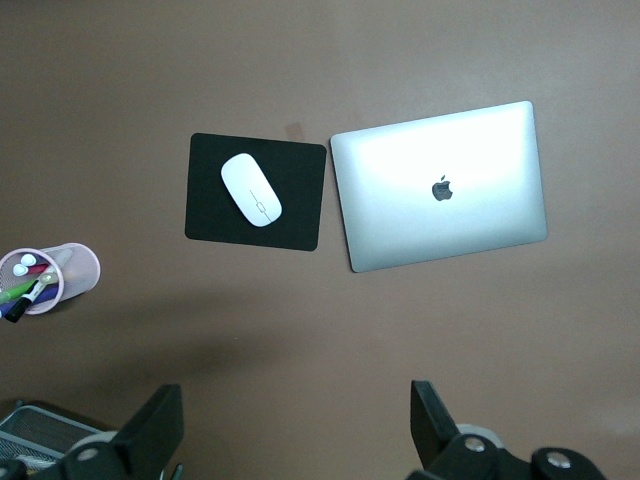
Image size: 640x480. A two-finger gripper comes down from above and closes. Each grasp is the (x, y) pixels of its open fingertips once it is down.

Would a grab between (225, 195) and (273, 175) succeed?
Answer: Yes

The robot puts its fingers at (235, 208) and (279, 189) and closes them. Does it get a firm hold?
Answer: Yes

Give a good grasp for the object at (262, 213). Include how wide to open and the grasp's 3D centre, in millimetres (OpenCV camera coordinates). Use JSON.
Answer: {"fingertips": [[231, 203], [274, 177]], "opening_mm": 76, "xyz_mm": [-106, -81, 586]}

